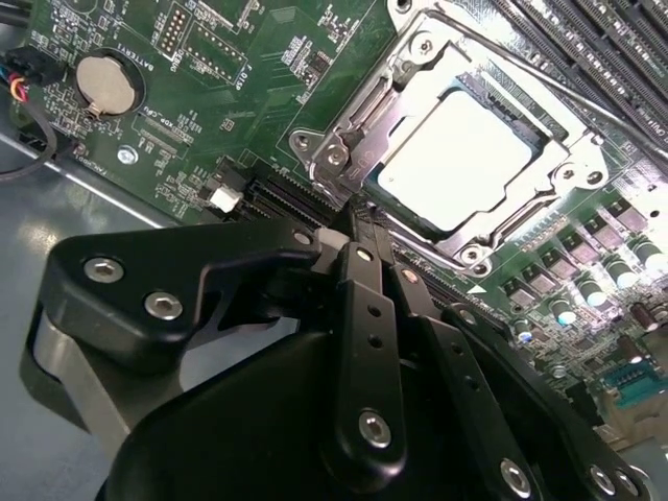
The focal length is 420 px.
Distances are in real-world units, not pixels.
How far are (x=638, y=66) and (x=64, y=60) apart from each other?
0.190m

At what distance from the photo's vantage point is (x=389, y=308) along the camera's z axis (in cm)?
9.6

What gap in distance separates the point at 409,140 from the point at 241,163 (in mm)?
64

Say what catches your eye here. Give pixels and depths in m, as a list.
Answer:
- locking lever (499,54): 0.130 m
- cpu cover (407,98): 0.135 m

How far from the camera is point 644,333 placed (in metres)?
0.195

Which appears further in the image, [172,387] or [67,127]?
[67,127]

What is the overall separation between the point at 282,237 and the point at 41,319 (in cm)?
5.4

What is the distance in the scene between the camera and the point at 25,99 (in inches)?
5.17

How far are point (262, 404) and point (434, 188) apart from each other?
0.109m

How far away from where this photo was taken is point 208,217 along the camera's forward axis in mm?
158

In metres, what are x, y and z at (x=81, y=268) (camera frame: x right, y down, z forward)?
(-0.042, 0.003, 0.069)

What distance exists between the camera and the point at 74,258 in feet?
0.229

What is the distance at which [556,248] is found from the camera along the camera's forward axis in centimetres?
17.2

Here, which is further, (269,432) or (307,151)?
(307,151)

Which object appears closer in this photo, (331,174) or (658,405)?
(331,174)

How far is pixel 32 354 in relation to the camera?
0.248 ft

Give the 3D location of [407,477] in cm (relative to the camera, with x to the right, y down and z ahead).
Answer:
(1.2, 3.6, 6.4)

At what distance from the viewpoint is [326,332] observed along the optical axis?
0.090 metres
